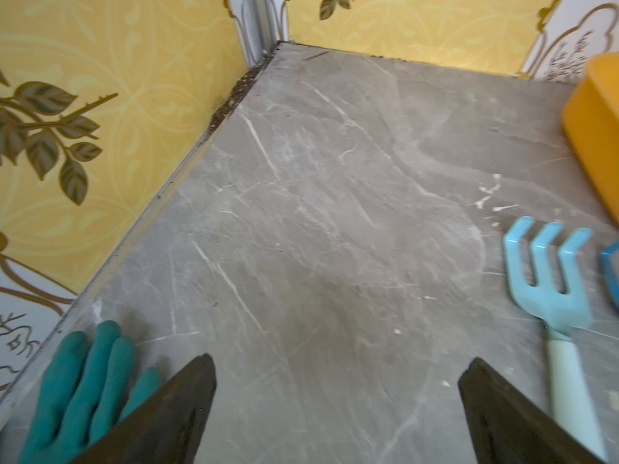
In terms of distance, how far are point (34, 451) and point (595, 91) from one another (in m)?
0.584

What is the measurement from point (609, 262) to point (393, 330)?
221 mm

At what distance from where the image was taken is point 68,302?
29.1cm

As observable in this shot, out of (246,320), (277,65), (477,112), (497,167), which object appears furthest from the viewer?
(277,65)

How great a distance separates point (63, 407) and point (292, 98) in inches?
15.37

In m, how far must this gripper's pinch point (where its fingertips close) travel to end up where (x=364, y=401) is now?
0.132

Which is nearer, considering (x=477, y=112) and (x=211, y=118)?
(x=477, y=112)

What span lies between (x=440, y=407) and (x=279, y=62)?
0.493 m

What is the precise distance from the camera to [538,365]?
7.76 inches

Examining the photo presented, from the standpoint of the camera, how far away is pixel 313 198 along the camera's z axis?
298 millimetres

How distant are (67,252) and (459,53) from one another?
0.604 metres

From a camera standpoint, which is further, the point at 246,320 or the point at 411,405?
the point at 246,320

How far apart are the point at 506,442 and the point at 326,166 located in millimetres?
285

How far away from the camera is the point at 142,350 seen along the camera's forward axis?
0.237 m

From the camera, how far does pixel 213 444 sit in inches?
7.82

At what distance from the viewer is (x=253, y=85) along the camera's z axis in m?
0.415

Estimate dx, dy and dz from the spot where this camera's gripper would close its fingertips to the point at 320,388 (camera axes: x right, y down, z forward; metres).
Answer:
(0.000, 0.067, 0.111)

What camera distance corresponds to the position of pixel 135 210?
34.8 cm

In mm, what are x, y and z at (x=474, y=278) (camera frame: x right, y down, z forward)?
(158, 42, 236)

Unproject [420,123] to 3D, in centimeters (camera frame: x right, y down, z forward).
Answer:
(15.7, -14.3, 34.7)

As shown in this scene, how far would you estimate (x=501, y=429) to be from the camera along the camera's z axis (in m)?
0.071

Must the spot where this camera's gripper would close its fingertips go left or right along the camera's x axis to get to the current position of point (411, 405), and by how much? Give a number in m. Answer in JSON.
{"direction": "right", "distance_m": 0.069}

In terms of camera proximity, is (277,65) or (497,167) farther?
(277,65)

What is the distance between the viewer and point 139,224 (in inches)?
12.49

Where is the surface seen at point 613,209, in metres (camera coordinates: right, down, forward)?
(0.320, -0.022, 0.244)

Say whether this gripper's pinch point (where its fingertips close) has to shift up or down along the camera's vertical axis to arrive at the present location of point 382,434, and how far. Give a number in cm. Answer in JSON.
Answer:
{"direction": "down", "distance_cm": 9.0}

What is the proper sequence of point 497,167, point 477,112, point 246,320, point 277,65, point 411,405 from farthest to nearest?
point 277,65
point 477,112
point 497,167
point 246,320
point 411,405
